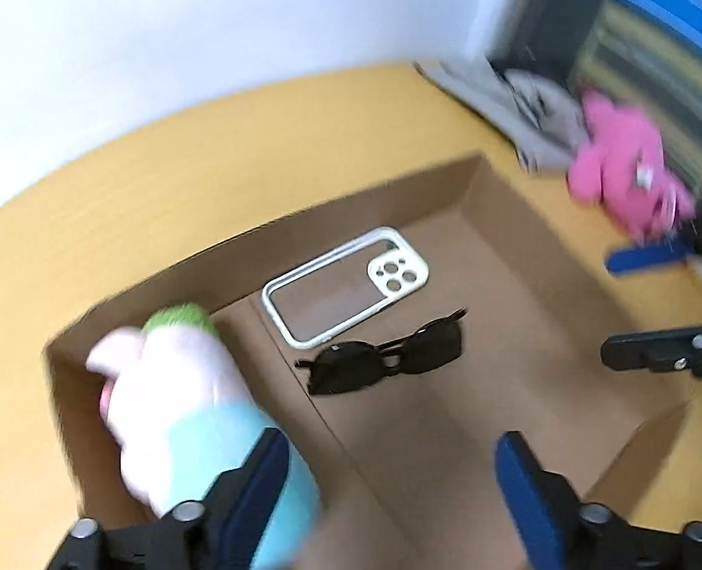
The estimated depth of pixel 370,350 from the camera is 29.5 centimeters.
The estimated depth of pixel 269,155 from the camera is 49.9 centimeters.
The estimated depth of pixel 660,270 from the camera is 46.2 centimeters.
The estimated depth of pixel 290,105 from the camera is 57.8 centimeters.
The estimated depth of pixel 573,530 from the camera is 5.7 centimeters.
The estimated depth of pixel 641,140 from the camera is 48.2 centimeters.
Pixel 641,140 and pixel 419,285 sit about 49.9 centimeters from each other.
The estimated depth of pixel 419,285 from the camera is 37.8 centimeters.
